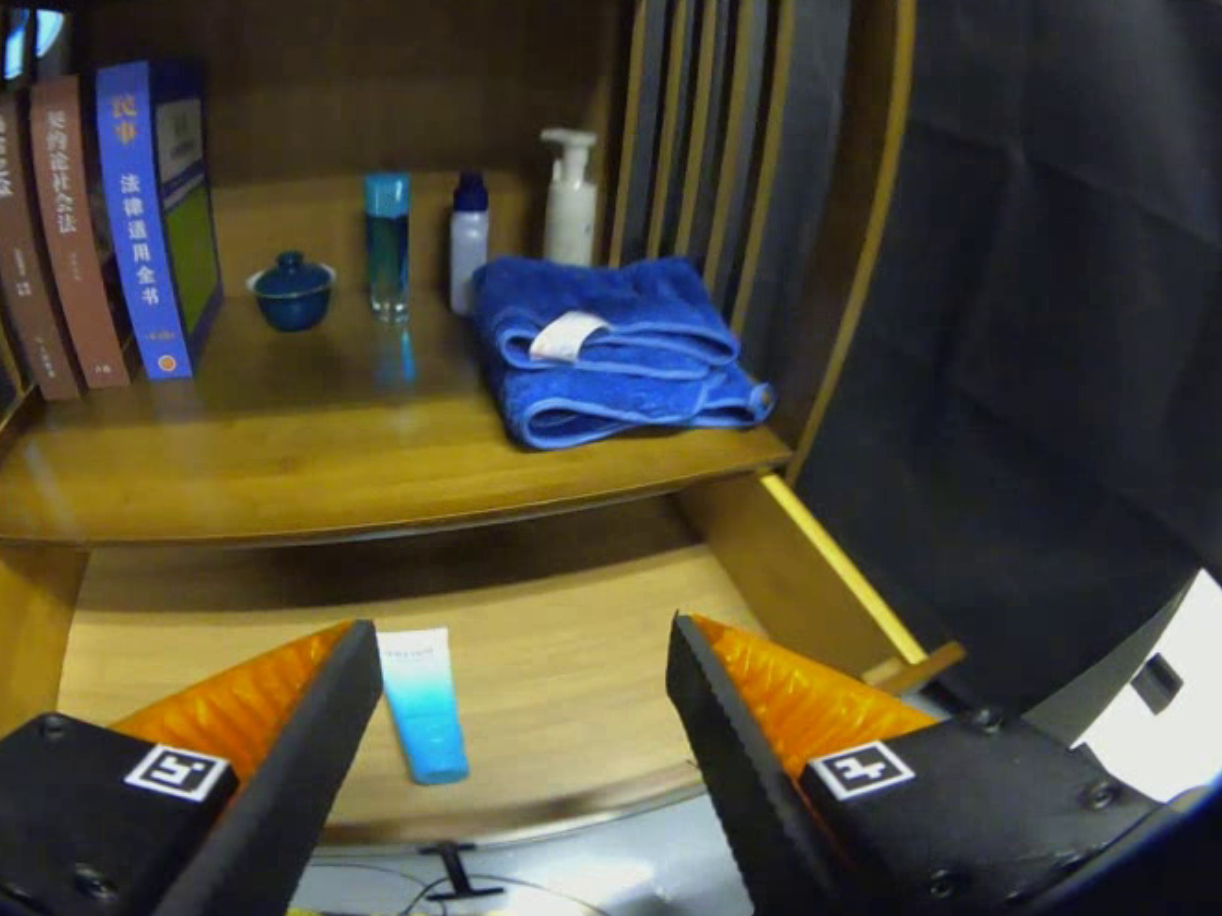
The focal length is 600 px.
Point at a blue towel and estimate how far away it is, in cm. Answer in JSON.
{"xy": [660, 340], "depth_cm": 37.1}
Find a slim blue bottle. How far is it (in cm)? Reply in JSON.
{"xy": [382, 187], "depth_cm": 42.9}
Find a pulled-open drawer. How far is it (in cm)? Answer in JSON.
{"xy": [104, 625], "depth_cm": 30.7}
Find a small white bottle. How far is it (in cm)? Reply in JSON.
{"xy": [570, 211], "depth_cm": 49.1}
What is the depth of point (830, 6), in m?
0.64
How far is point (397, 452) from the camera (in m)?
0.35
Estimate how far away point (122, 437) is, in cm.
33.6
